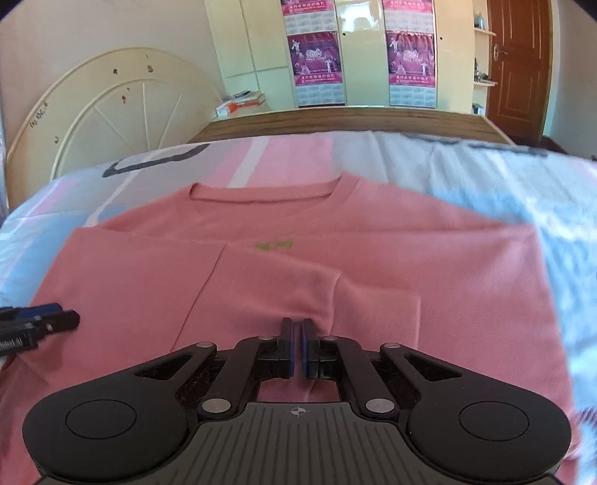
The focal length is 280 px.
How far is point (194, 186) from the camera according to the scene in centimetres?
33.0

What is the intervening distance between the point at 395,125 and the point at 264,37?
136.4 centimetres

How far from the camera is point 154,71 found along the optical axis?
1.194 metres

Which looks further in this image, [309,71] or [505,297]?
[309,71]

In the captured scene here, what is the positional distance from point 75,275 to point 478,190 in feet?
1.486

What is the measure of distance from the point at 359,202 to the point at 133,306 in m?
0.220

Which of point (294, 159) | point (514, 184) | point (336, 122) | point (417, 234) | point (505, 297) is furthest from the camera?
point (336, 122)

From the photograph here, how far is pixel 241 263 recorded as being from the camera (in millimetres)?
219

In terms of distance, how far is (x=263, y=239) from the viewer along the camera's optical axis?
0.238 metres

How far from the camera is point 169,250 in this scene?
246 mm

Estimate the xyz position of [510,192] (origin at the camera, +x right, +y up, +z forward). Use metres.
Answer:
(0.235, 0.075, 0.239)

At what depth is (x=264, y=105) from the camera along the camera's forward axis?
2118 mm

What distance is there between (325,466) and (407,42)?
246.5cm

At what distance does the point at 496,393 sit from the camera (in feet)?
0.176

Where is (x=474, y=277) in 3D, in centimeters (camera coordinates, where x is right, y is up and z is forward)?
(12.8, -1.3, 17.5)

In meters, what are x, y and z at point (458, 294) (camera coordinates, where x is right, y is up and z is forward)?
(0.109, -0.023, 0.168)

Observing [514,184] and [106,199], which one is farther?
[106,199]

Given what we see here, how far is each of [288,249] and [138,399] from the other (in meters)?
0.177

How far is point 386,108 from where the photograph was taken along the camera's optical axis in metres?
1.595

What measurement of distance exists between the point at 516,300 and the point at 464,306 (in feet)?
0.151

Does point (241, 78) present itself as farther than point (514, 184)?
Yes

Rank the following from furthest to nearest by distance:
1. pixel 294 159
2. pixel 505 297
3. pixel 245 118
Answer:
pixel 245 118 > pixel 294 159 > pixel 505 297

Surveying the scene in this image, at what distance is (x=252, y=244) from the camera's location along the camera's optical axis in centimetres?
23.5
